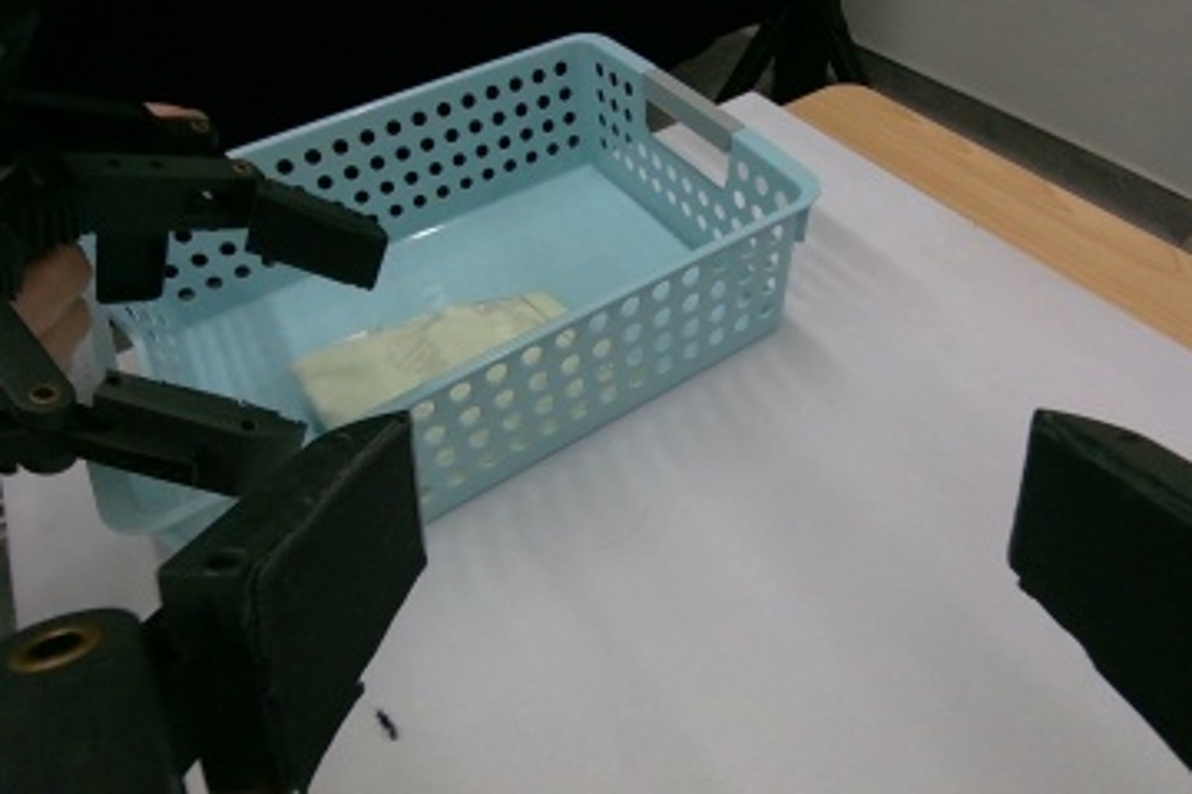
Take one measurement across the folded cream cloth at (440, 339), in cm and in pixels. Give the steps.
Actual size ≈ 12.0 cm
Edge pixels: (311, 395), (546, 295)
Apparent size = √((546 − 311)² + (395 − 295)²) = 255 px
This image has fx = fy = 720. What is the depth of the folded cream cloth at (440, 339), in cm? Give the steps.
Distance from the camera = focal length × actual size ÷ apparent size = 720 × 12.0 ÷ 255 = 33.9 cm
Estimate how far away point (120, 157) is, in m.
0.197
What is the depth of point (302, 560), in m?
0.065
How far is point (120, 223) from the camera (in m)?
0.196
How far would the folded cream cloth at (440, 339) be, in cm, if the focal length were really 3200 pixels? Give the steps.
Distance from the camera = focal length × actual size ÷ apparent size = 3200 × 12.0 ÷ 255 = 150.6 cm
